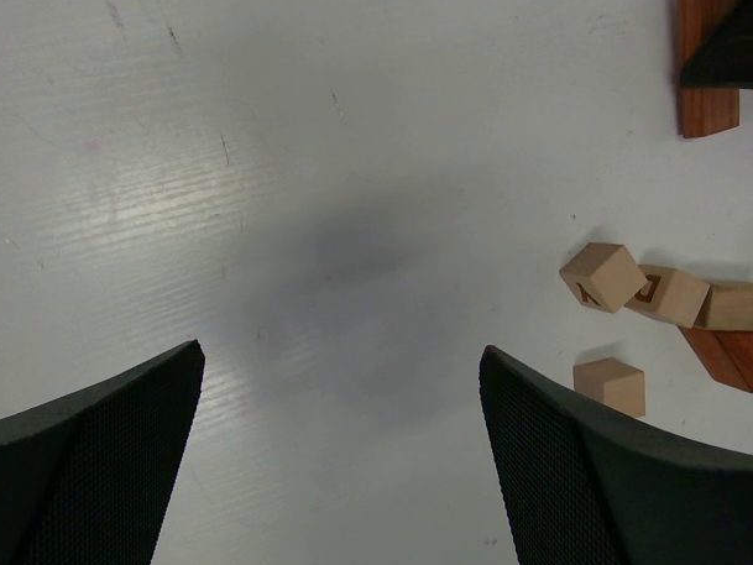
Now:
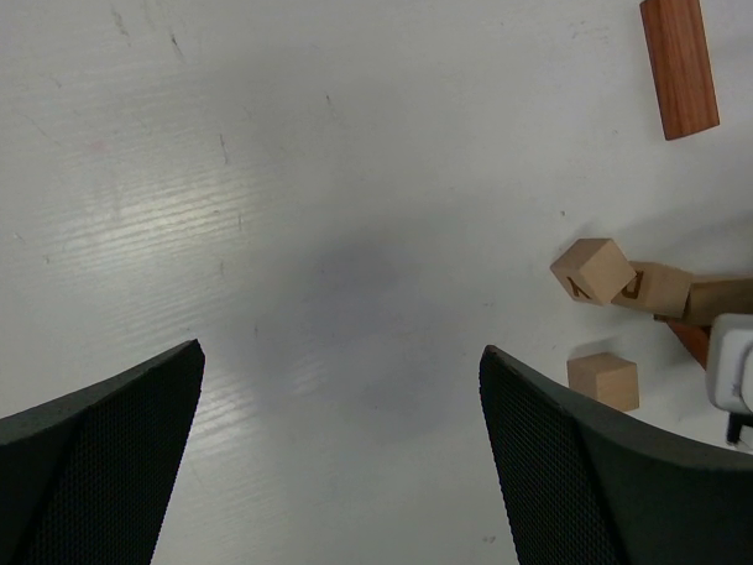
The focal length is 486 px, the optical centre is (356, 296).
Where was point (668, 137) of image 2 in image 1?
[687, 137]
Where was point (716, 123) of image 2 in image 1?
[736, 123]
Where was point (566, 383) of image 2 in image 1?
[571, 387]
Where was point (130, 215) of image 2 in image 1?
[128, 219]
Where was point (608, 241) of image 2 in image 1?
[620, 248]
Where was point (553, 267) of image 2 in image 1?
[562, 272]
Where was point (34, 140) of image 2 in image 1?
[25, 140]
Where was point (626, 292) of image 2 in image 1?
[639, 296]
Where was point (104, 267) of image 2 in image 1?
[101, 273]
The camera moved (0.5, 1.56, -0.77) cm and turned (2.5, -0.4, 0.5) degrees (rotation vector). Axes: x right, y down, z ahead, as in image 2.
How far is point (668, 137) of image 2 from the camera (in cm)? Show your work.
In image 1: (687, 137)
Lens distortion: small
Corrected for the turn = (687, 137) rotated by (-2.5, 0.4, -0.5) degrees = (686, 157)
Shift in y = 157 - 137 = 20 px
Pixels from centre = 157 - 296 = -139 px
Depth = (focal length * move down - pixels from centre * move ahead) / shift = (486 * 1.56 - (-139) * (-0.77)) / 20 = (758.16 - 107.03) / 20 = 651.13 / 20 = 32.6 cm
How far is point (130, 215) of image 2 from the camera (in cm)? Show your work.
In image 1: (128, 219)
Lens distortion: small
Corrected for the turn = (128, 219) rotated by (-2.5, 0.4, -0.5) degrees = (133, 243)
Shift in y = 243 - 215 = 28 px
Pixels from centre = 243 - 296 = -53 px
Depth = (focal length * move down - pixels from centre * move ahead) / shift = (486 * 1.56 - (-53) * (-0.77)) / 28 = (758.16 - 40.81) / 28 = 717.35 / 28 = 25.6 cm
